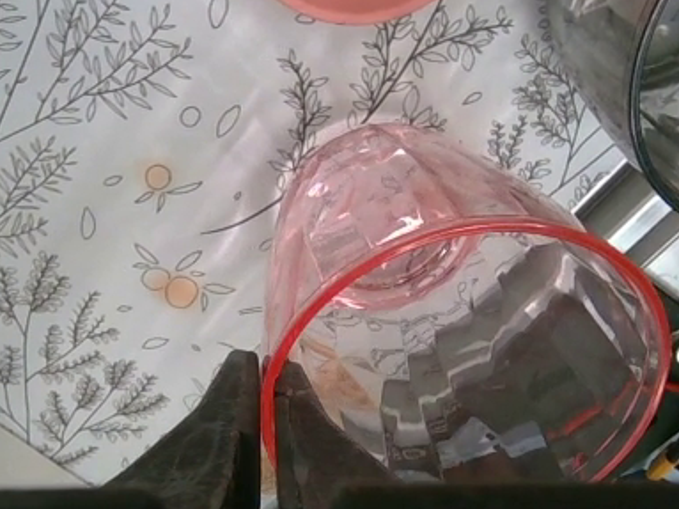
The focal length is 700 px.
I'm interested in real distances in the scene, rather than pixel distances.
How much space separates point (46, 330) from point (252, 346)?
0.243 ft

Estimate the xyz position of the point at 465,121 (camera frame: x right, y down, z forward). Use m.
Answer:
(0.037, -0.039, 0.214)

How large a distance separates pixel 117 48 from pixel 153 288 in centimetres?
8.0

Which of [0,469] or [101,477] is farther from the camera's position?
[101,477]

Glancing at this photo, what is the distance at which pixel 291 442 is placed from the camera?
0.308 ft

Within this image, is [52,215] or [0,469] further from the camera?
[0,469]

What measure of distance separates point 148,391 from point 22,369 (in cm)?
4.7

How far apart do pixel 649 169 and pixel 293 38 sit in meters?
0.102

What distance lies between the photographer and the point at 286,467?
0.086 metres

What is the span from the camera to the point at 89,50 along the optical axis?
193 millimetres

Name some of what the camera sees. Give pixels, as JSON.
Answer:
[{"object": "pink glass", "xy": [408, 211]}]

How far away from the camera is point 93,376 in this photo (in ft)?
0.819

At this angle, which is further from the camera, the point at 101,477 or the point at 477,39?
the point at 101,477

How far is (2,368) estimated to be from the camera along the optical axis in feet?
0.801

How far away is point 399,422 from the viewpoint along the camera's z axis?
0.569 ft

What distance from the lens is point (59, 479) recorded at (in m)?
0.266

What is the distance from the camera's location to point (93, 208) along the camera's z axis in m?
0.216

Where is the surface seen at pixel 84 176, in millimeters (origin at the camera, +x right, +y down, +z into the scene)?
(-80, -25, 211)
